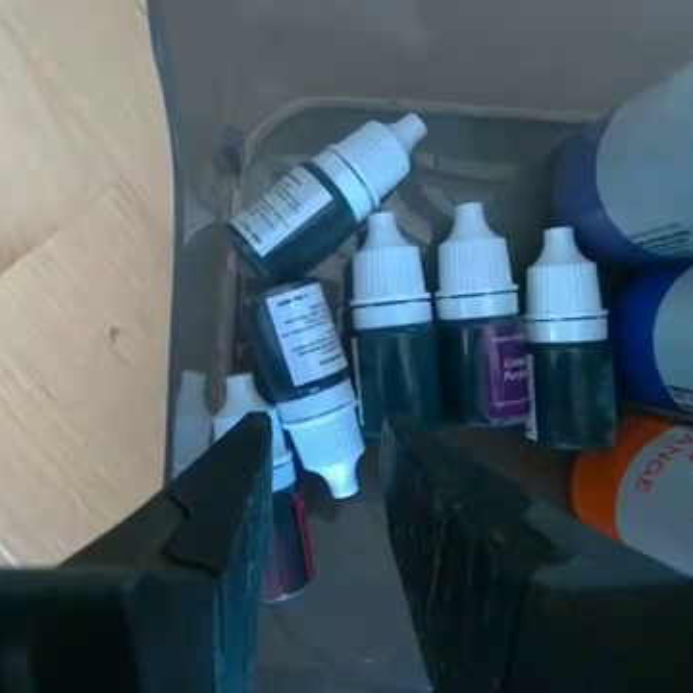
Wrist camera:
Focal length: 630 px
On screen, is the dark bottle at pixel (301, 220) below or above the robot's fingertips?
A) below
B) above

B)

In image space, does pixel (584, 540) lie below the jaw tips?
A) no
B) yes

B)

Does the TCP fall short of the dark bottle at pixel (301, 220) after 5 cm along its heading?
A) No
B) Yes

A)

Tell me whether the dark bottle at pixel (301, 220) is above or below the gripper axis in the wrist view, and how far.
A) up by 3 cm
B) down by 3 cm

A)

